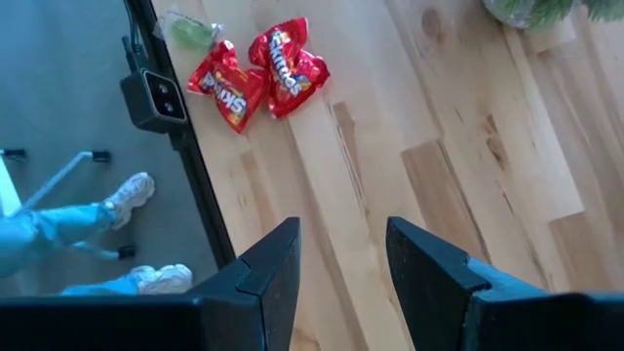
depth from camera for the spot at pixel (x=40, y=156)
Use m.
Answer:
1.29 meters from the camera.
Between the spot at pixel (x=302, y=90) and the spot at pixel (x=174, y=188), what's closest to the camera?
Answer:
The spot at pixel (x=302, y=90) is closest.
Distance from camera to the spot at pixel (x=237, y=304): does it exceed 0.086 meters? True or false?
Answer:
false
